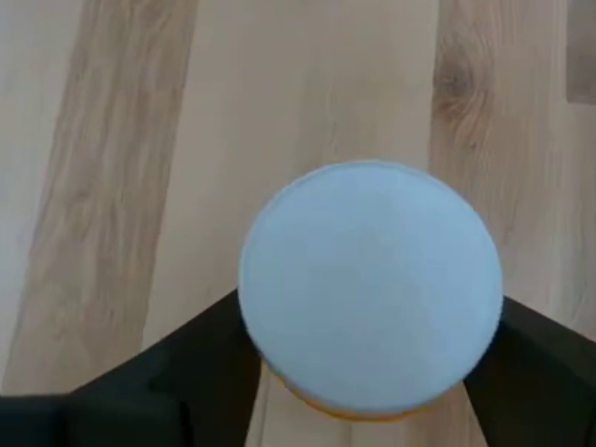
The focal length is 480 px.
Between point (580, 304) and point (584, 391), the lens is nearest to point (584, 391).
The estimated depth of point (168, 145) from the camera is 171 millimetres.
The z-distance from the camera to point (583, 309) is 143 millimetres.
